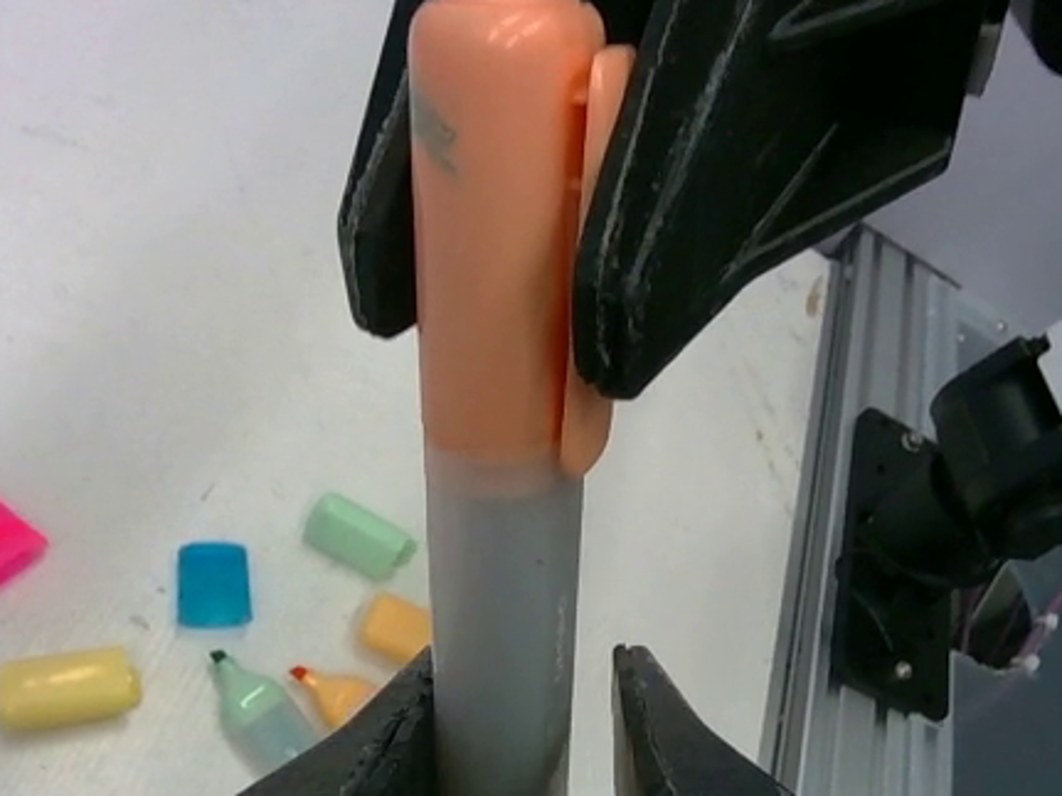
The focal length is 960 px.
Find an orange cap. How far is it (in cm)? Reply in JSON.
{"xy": [503, 48], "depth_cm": 7.7}
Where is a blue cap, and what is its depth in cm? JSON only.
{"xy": [215, 570], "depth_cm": 36.9}
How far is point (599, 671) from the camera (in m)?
0.437
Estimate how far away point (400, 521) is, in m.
0.430
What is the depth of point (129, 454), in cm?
38.9
